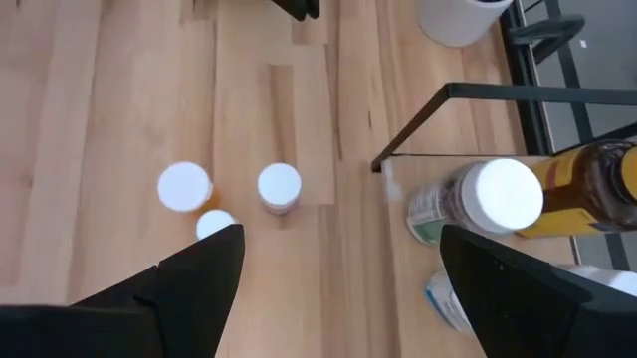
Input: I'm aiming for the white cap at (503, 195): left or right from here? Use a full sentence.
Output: With respect to the fingers, the white cap at (503, 195) is located on the right.
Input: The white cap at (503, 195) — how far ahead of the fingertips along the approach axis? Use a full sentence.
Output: Looking down the gripper's axis, the fingertips are behind the white cap at (503, 195) by 10.3 centimetres.
